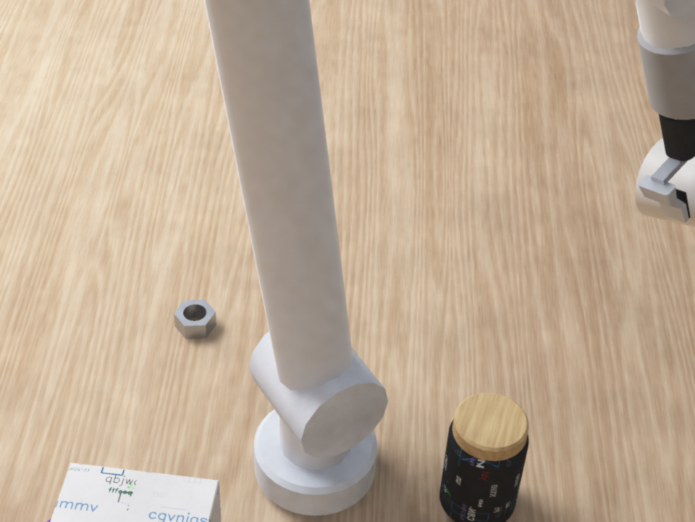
Say how much deeper pixel (354,284) sits than pixel (196,466).
Answer:
It's 6.3 in deeper.
Say how much deeper the nut @ (195,312) sits than the jar @ (484,459).
Answer:
It's 8.4 in deeper.
Say how much deeper pixel (573,335) sits than pixel (269,2).
Answer:
It's 18.8 in deeper.
Say how much deeper pixel (19,359) sits than pixel (469,454).
Answer:
It's 6.5 in deeper.
Could you estimate how far pixel (267,69) is from the camera?
Answer:
Pixel (267,69) sits about 27.3 in away.
Next, the distance between the jar @ (484,459) and the nut @ (195,312).
Answer:
Best guess: 13.2 in.
Please compute the straight-line distance between pixel (573,335) and pixel (354,284).
Answer:
8.1 in or so.
